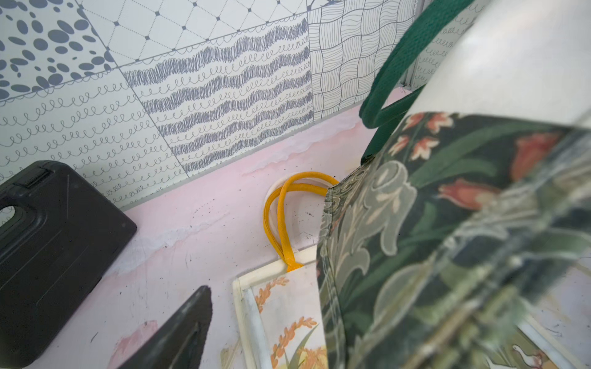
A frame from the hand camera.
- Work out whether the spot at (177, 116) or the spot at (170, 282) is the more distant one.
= spot at (177, 116)
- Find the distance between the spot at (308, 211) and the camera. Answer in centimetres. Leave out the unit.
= 43.1
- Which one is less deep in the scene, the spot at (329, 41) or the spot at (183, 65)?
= spot at (183, 65)
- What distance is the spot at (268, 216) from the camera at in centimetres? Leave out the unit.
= 39.4
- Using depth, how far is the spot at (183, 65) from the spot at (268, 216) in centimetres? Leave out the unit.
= 34.1
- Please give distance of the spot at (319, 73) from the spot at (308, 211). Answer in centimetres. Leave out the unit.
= 37.9
